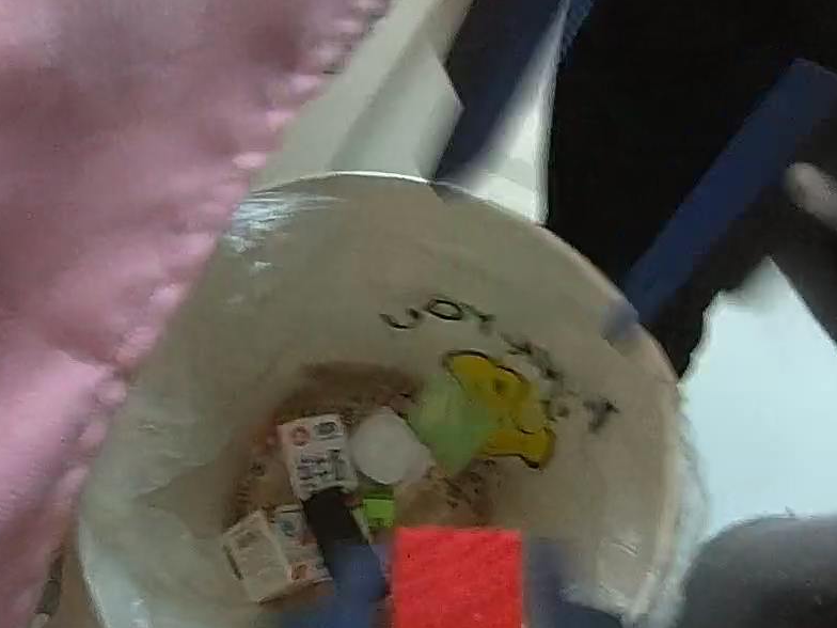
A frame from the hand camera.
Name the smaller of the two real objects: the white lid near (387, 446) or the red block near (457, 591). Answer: The red block.
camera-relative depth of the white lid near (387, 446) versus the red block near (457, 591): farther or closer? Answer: Farther.
